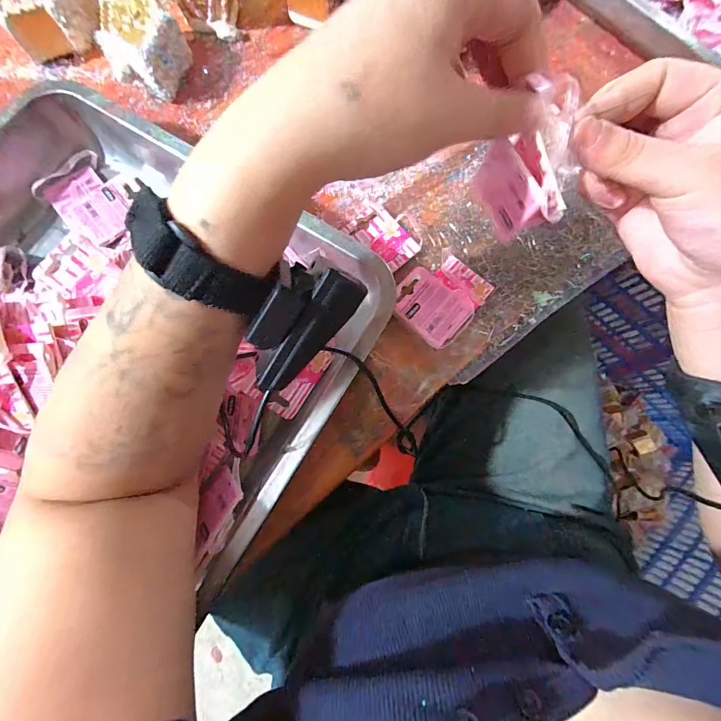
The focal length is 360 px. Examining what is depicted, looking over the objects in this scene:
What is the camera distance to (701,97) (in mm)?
161

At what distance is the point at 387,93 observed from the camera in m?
0.122

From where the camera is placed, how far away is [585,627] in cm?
17.7

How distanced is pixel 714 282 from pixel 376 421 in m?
0.214

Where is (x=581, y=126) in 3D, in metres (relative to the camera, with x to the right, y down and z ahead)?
(0.102, -0.109, 0.164)

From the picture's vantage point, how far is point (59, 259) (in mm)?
252

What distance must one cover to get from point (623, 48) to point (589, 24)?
0.045m

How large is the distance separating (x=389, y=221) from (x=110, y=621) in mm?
312

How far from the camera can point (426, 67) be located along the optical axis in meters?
0.124

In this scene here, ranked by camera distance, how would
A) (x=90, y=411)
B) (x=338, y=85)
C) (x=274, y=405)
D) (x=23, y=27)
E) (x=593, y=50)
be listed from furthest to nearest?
(x=593, y=50) > (x=23, y=27) > (x=274, y=405) > (x=90, y=411) > (x=338, y=85)

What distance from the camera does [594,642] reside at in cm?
16.9

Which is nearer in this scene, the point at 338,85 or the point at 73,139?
the point at 338,85

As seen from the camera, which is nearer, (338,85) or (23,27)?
(338,85)

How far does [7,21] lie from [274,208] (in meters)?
0.390

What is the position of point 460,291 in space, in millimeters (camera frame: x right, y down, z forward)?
(83, -58, 298)

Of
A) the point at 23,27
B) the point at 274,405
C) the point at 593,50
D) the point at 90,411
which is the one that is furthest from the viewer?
the point at 593,50

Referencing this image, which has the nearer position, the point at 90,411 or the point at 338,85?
the point at 338,85

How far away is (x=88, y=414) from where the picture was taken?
16.7 cm

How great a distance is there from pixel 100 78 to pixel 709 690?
58.5cm

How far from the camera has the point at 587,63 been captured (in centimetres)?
34.1

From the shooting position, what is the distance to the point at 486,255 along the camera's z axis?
31.0cm

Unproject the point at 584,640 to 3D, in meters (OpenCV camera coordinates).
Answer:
(0.101, 0.126, 0.171)

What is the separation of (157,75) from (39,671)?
413 millimetres
